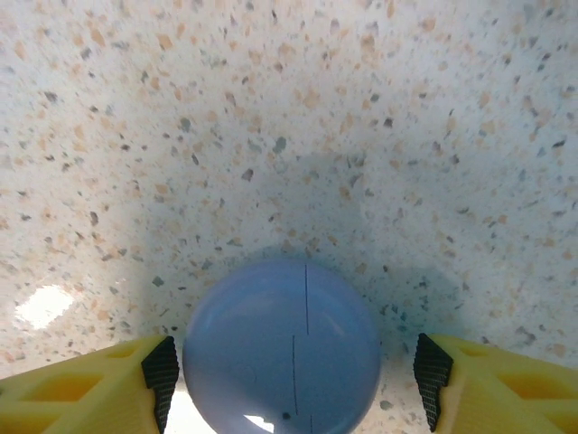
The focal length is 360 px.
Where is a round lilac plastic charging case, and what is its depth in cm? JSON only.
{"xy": [282, 348], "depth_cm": 7.7}
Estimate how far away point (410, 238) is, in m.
0.097
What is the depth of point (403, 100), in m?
0.094
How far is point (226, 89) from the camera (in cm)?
9.6
